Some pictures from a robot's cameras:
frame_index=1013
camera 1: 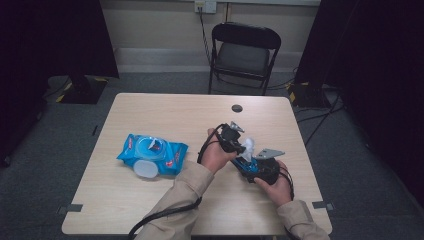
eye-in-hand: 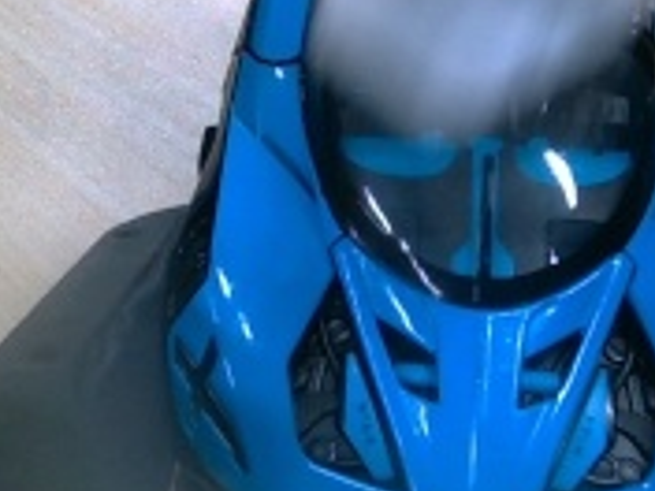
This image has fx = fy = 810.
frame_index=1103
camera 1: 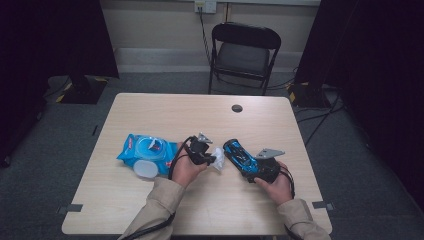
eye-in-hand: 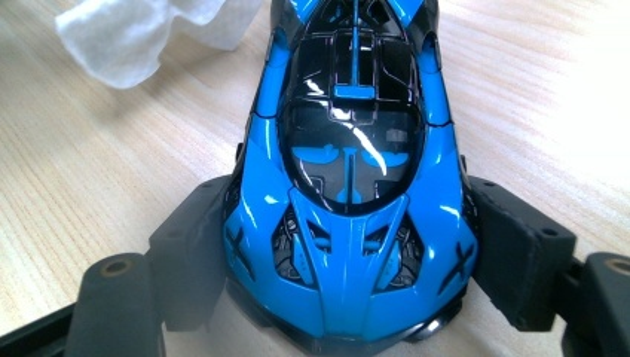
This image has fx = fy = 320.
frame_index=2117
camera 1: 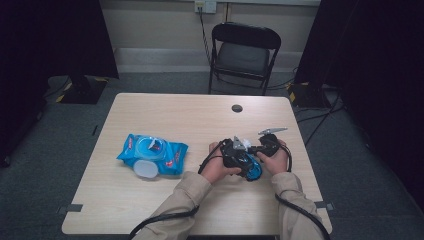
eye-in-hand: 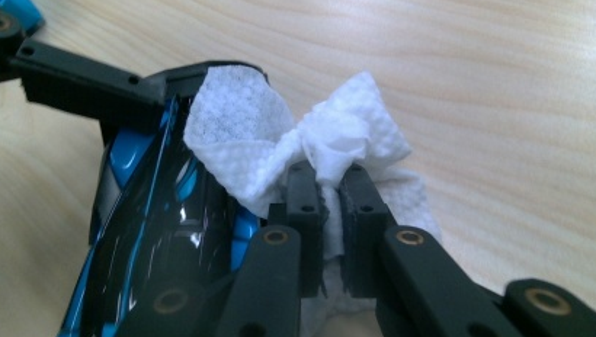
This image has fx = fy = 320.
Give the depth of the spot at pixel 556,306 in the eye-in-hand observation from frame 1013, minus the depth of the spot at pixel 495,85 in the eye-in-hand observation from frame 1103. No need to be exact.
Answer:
-0.07 metres.
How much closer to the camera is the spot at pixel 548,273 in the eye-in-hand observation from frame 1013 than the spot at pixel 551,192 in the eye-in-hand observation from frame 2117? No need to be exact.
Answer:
0.03 metres.
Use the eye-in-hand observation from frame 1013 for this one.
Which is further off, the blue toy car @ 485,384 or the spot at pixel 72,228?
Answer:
The spot at pixel 72,228.
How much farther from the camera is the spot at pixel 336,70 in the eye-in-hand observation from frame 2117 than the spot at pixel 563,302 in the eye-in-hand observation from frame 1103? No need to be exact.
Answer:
0.08 metres.
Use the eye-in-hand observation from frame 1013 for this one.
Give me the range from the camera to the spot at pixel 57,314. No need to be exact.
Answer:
0.07 metres.
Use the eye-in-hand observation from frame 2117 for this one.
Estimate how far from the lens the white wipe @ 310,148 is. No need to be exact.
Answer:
0.08 metres.
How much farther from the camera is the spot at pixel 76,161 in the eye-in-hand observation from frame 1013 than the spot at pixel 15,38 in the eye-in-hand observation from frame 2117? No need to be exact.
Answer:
0.04 metres.
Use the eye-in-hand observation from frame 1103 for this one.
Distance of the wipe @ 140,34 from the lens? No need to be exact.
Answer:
0.11 metres.
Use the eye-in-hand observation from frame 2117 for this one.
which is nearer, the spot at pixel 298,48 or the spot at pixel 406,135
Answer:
The spot at pixel 406,135.
